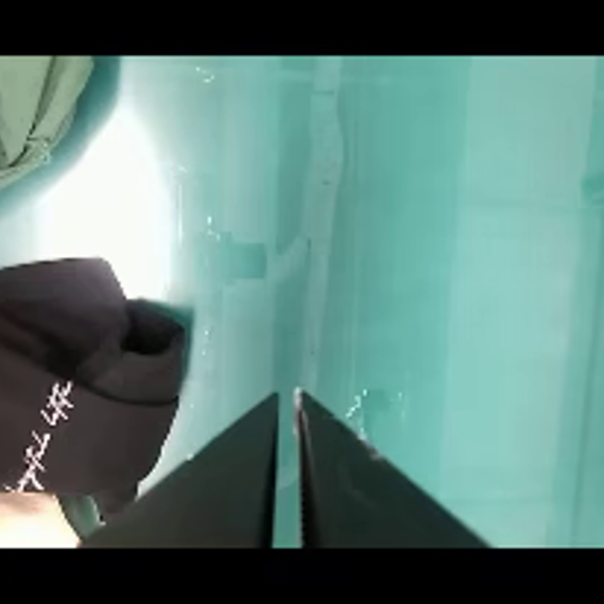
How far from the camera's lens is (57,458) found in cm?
40.9

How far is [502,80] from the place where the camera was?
1.534 ft

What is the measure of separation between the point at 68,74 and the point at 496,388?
34.0cm

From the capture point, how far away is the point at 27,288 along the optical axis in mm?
439

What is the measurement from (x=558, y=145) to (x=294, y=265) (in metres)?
0.195

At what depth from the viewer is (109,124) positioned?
0.441 meters

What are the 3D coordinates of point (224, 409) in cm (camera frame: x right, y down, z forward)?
(-5.2, 7.2, 47.3)

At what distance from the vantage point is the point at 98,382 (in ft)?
1.299

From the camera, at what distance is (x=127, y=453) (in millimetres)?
418

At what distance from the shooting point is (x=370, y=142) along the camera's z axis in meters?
0.462

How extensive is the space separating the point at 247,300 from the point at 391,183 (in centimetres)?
12.2

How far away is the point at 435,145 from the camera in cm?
46.8

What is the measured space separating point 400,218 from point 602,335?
0.169m

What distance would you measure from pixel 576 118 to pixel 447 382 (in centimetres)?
19.8

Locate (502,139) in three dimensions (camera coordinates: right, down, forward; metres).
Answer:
(0.134, -0.108, 0.473)

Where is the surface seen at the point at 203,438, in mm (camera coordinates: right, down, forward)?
(-66, 92, 474)

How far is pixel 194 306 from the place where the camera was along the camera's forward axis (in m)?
0.461

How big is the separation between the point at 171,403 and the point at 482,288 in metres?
0.222
